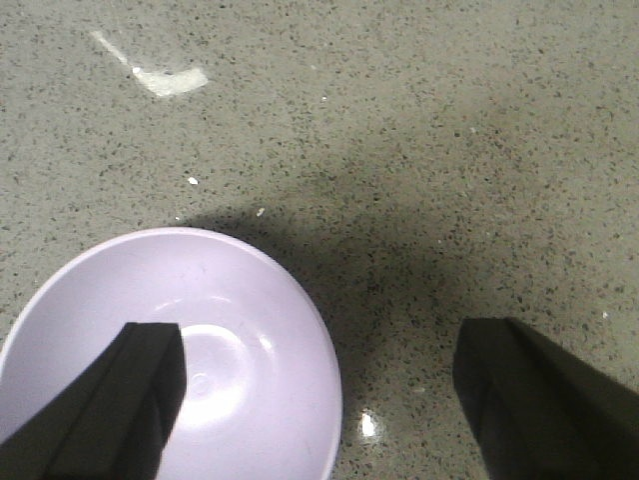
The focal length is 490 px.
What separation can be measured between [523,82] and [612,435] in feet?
0.798

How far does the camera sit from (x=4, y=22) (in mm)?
291

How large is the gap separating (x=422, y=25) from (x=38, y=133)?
0.224 m

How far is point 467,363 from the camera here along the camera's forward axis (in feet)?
0.340

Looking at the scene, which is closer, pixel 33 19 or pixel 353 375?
pixel 353 375

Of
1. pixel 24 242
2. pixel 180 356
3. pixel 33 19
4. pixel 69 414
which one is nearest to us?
pixel 69 414

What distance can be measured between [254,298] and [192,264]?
3.2 cm

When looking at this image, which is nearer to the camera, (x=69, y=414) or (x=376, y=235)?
(x=69, y=414)

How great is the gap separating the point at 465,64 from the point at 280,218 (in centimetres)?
13.5

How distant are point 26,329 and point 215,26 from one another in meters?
0.187

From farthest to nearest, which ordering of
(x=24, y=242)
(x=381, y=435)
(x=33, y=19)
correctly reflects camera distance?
(x=33, y=19), (x=24, y=242), (x=381, y=435)

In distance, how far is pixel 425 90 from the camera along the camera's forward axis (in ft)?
0.909

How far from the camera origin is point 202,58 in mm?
283

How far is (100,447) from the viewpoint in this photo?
0.072 m

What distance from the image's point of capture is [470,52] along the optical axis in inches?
11.05

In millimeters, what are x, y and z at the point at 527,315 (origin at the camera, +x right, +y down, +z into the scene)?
(104, 46, 253)

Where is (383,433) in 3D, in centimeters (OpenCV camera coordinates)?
(3.1, 10.2, 24.4)

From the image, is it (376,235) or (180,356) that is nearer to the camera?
(180,356)

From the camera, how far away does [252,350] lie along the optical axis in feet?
0.772

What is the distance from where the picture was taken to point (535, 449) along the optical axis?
0.073 metres

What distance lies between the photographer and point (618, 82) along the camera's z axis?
27.5cm

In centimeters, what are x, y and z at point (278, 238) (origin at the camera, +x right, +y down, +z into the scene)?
(-2.3, 0.8, 26.2)

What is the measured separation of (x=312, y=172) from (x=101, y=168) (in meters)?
0.115
